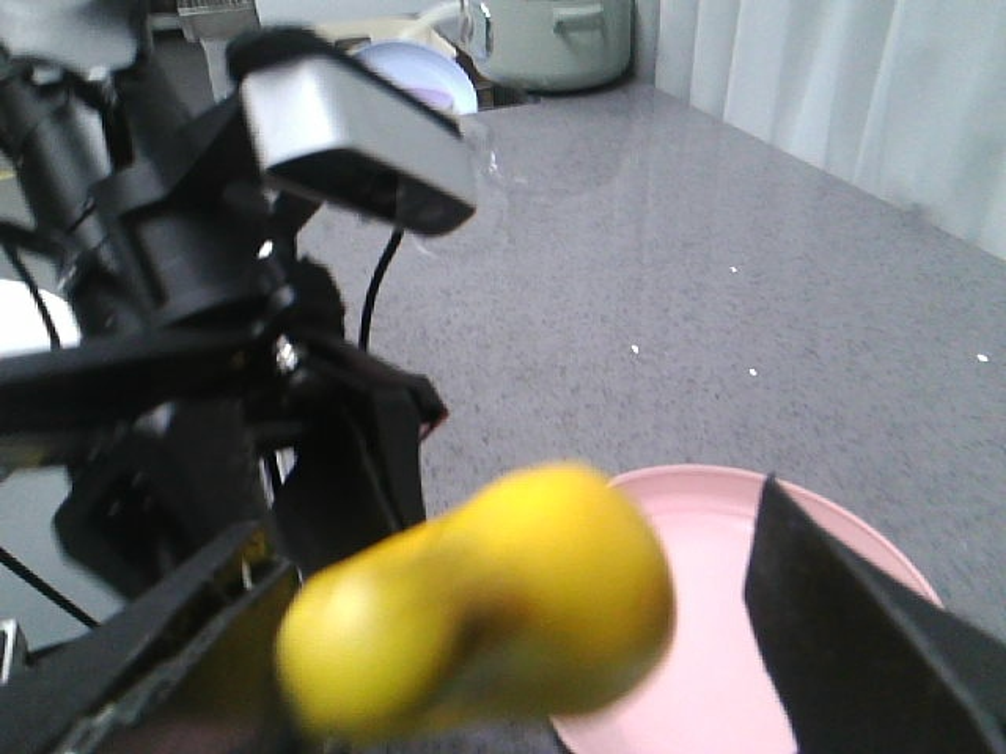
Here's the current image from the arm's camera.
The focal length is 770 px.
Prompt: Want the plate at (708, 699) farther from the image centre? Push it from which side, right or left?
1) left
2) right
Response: 1

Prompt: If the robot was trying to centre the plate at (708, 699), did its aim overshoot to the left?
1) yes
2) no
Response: 1

